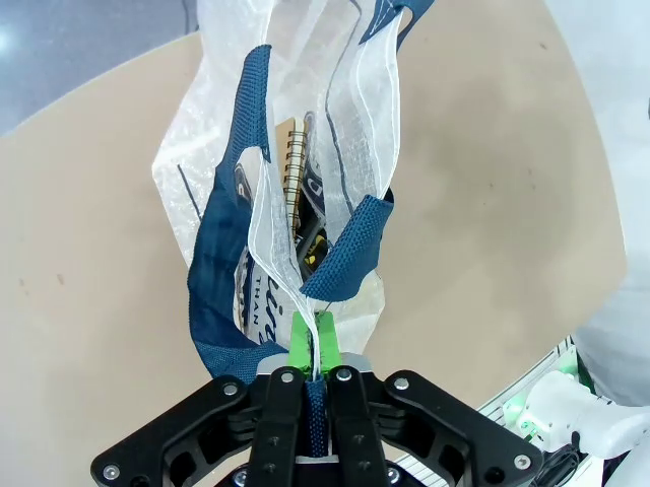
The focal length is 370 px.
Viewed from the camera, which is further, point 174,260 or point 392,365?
point 392,365

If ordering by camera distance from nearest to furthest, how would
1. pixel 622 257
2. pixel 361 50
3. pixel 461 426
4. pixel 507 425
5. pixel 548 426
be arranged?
pixel 461 426 → pixel 361 50 → pixel 622 257 → pixel 548 426 → pixel 507 425

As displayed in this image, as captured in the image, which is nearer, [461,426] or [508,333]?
[461,426]

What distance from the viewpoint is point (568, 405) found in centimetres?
57.8

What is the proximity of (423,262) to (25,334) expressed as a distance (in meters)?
0.49

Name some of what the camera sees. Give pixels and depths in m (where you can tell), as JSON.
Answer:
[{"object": "bag", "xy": [218, 162]}, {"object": "brown spiral-bound notebook", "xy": [295, 178], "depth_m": 0.137}]

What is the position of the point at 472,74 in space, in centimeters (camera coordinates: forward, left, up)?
(42.3, -19.6, 23.1)

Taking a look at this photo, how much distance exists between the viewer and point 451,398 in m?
0.10

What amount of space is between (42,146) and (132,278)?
0.19 metres

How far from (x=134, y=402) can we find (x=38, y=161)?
298mm

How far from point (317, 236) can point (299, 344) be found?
0.04m

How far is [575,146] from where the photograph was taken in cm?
47.5

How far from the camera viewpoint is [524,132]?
447mm

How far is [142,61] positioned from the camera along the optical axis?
336mm

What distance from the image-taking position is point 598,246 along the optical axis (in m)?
0.50

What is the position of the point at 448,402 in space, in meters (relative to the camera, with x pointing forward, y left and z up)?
(0.098, -0.036, -0.045)

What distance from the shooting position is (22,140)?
12.17 inches

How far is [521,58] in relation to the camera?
1.447 ft
